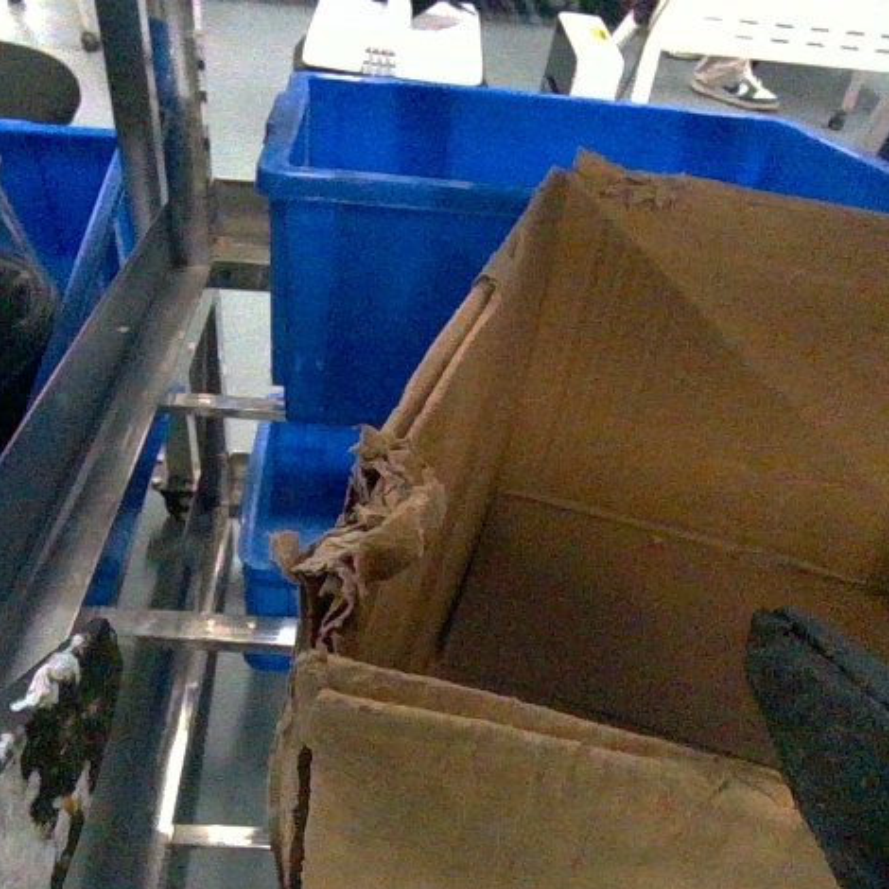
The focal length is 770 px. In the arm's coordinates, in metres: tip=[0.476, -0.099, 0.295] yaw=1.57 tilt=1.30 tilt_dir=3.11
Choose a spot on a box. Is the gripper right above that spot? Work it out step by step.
Box: pixel (681, 420)
Spot straight below the gripper: (415, 753)
Gap right in the picture: about 0.174 m
Gap up in the picture: about 0.250 m
Picture right, in the arm's axes = (cos(yaw), sin(yaw)) = (cos(1.57), sin(1.57)) = (0.001, 1.000)
Picture up, in the arm's axes = (-sin(yaw), cos(yaw)) = (-1.000, 0.001)
Move = gap right * picture right + gap up * picture up = 0.174 * (0.001, 1.000) + 0.250 * (-1.000, 0.001) = (-0.250, 0.174) m
New position = tip + move = (0.476, -0.099) + (-0.250, 0.174) = (0.226, 0.075) m
Distance to move = sqrt((-0.250)^2 + 0.174^2) = 0.305 m
Lined up (within 0.02 m)? 0.305 >= 0.02, so no
